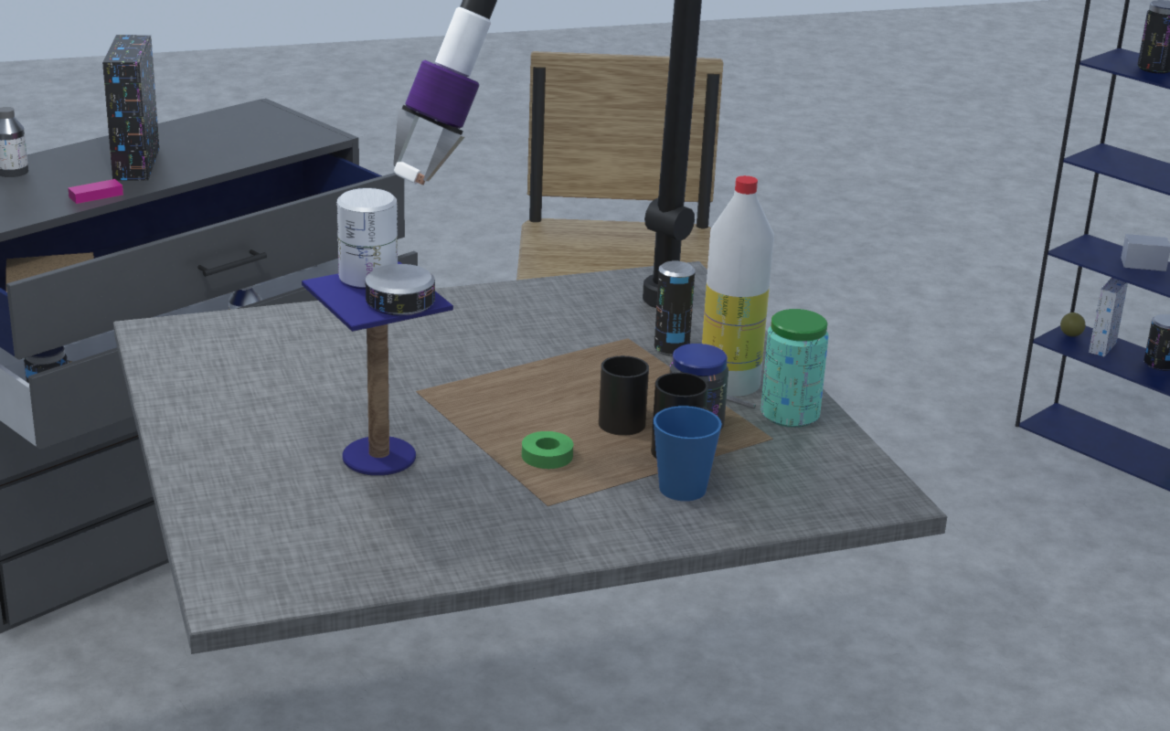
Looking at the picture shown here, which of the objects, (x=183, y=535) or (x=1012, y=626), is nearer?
(x=183, y=535)

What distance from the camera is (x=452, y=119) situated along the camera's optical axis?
2.248 metres

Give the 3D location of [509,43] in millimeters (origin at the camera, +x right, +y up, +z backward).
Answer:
(-290, 1239, -6875)

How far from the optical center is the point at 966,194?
5.609m

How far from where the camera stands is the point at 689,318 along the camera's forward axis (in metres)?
2.628

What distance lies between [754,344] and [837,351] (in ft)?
6.868

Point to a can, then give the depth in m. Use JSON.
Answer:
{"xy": [399, 290], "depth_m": 2.164}

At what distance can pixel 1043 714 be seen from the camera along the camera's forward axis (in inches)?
128.01

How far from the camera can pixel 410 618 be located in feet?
6.787

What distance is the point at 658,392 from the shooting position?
91.67 inches

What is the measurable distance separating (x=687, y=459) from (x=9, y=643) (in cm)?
166.4

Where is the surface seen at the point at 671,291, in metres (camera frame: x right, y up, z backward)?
(0.125, 0.108, -2.596)

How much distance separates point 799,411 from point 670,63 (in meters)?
0.572

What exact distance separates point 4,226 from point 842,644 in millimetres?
1716

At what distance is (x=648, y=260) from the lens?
3879 mm

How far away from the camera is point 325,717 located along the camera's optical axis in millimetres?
3163

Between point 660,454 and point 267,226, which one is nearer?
point 660,454

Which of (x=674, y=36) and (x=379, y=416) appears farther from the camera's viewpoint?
(x=674, y=36)
